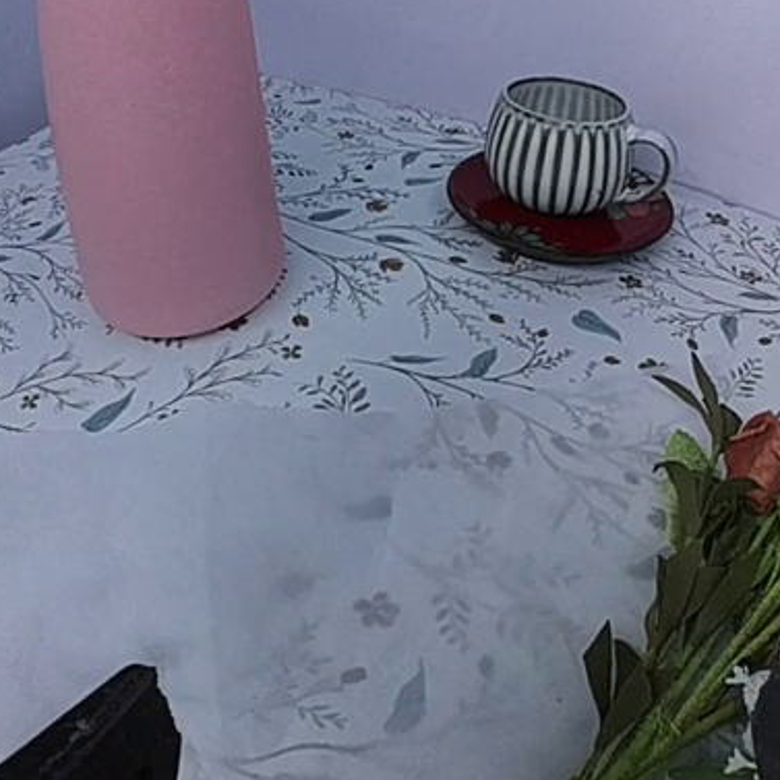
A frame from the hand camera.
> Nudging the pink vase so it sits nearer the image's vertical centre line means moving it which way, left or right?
right
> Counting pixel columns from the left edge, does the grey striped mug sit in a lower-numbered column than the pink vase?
no
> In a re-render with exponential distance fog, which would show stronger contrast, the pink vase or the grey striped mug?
the pink vase
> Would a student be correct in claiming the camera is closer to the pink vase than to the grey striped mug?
yes
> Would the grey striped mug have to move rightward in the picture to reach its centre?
no
